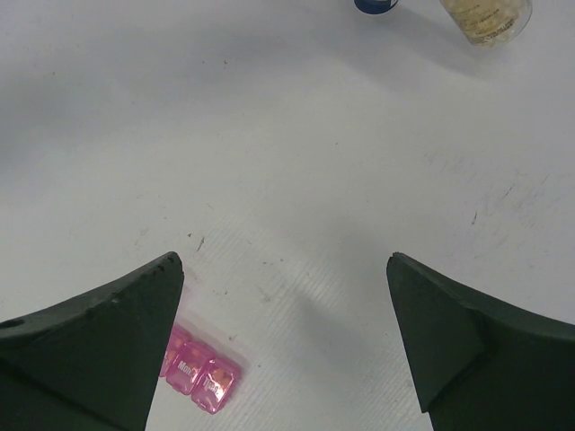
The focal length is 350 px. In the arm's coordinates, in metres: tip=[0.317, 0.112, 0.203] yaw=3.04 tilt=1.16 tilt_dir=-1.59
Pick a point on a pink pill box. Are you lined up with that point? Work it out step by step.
Pink pill box: pixel (196, 372)
Where the gripper would land if it went straight down: (321, 290)
Gap right in the image: about -0.108 m
Gap up in the image: about -0.072 m
Image right, in the arm's axes = (cos(yaw), sin(yaw)) = (cos(3.04), sin(3.04)) = (-0.995, 0.101)
Image up, in the arm's axes = (-sin(yaw), cos(yaw)) = (-0.101, -0.995)
Move = gap right * image right + gap up * image up = -0.108 * (-0.995, 0.101) + (-0.072) * (-0.101, -0.995) = (0.115, 0.061) m
Target = tip + move = (0.317, 0.112) + (0.115, 0.061) = (0.432, 0.173) m
Length of the move = sqrt(0.115^2 + 0.061^2) = 0.130 m
Lined up (within 0.02 m)? 0.130 >= 0.02, so no
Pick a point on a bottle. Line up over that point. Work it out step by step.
Bottle: pixel (490, 22)
Where the gripper would land if it went straight down: (321, 290)
Gap right in the image: about 0.154 m
Gap up in the image: about 0.216 m
Image right, in the arm's axes = (cos(yaw), sin(yaw)) = (cos(3.04), sin(3.04)) = (-0.995, 0.101)
Image up, in the arm's axes = (-sin(yaw), cos(yaw)) = (-0.101, -0.995)
Move = gap right * image right + gap up * image up = 0.154 * (-0.995, 0.101) + 0.216 * (-0.101, -0.995) = (-0.175, -0.199) m
Target = tip + move = (0.317, 0.112) + (-0.175, -0.199) = (0.142, -0.087) m
Length of the move = sqrt((-0.175)^2 + (-0.199)^2) = 0.265 m
Already lined up (within 0.02 m)? 0.265 >= 0.02, so no
